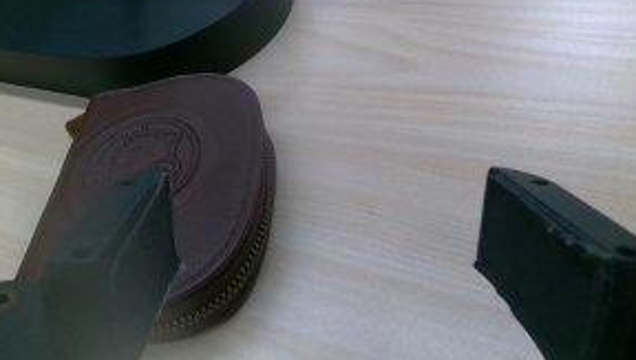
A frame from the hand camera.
Q: need distance point (299, 173) to point (162, 345)
(Unit: cm) Return JSON.
A: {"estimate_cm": 8.3}
Q: If I'm looking through this camera, how far away is the pouch at (182, 177)? (Unit: cm) Return JSON.
A: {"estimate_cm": 16.8}
